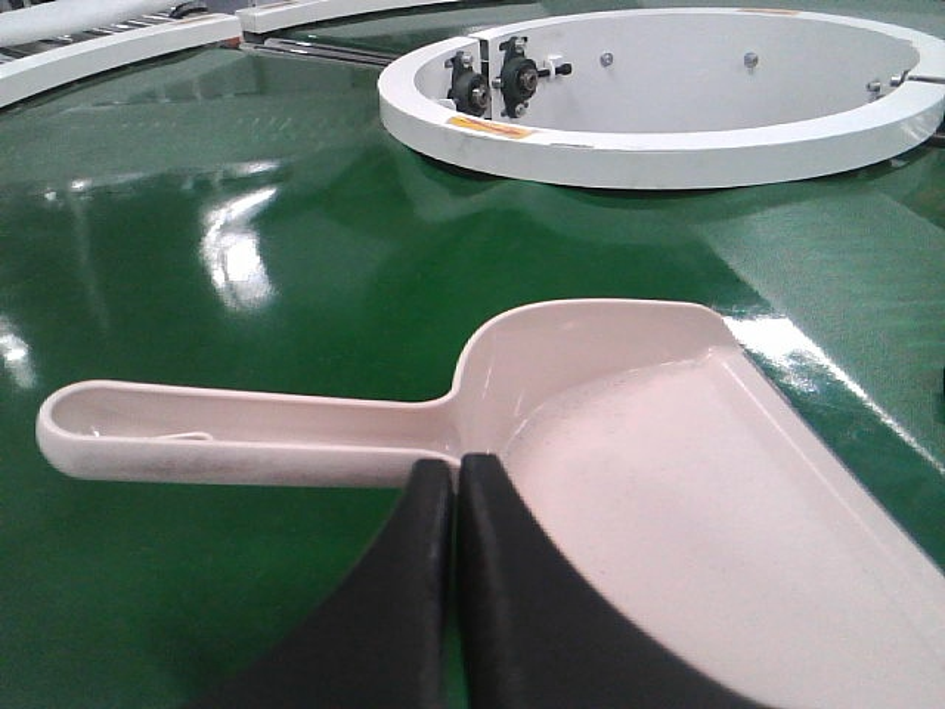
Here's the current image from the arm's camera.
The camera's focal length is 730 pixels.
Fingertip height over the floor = 133 millimetres.
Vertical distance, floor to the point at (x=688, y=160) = 27 millimetres.
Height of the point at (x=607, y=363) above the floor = 16 millimetres.
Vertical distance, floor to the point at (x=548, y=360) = 28 millimetres.
